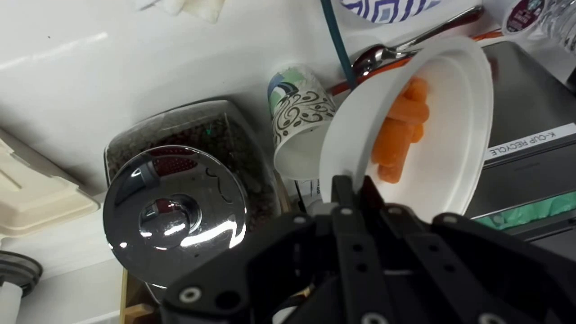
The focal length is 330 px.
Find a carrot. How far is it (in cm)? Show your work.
Pixel: (408, 110)
Edges: (406, 122), (412, 100)
Apparent size = √((412 − 406)² + (122 − 100)²) = 23 px
Actual size ≈ 1.4 cm
Distance = focal length × actual size / apparent size = 330 × 1.4 / 23 = 20.1 cm
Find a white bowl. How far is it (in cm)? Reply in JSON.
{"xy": [434, 188], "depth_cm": 25.0}
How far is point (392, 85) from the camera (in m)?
0.151
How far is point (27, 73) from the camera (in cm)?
31.9
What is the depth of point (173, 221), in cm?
28.8
